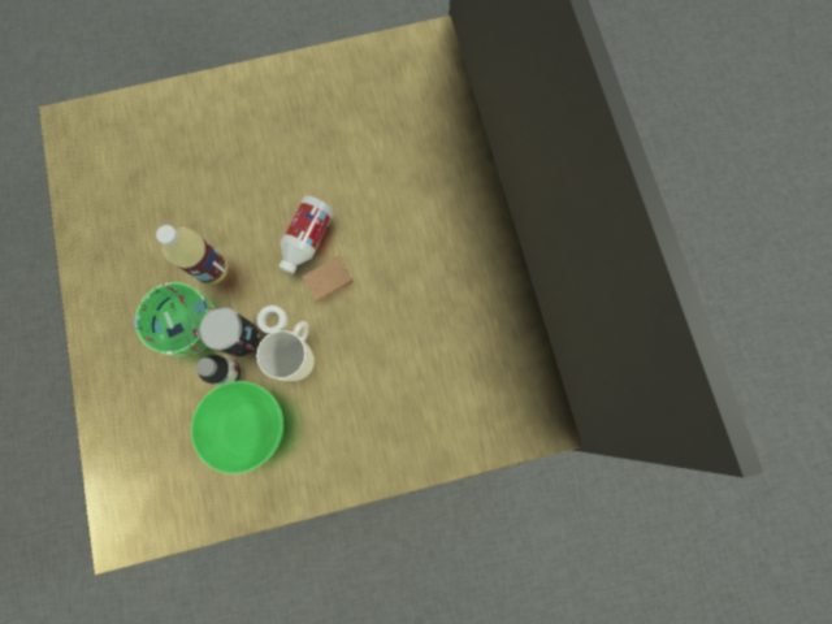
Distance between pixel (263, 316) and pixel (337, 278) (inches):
6.2
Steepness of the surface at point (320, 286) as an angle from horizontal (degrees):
1
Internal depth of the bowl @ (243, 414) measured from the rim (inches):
2.5
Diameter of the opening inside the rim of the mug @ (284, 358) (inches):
3.1
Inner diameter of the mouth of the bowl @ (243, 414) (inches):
5.9
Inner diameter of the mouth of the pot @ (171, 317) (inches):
4.9
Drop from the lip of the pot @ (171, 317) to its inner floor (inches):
2.4
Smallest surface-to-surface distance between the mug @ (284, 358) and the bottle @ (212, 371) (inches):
2.5
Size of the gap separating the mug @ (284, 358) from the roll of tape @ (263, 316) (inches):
1.0
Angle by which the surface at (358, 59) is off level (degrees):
0
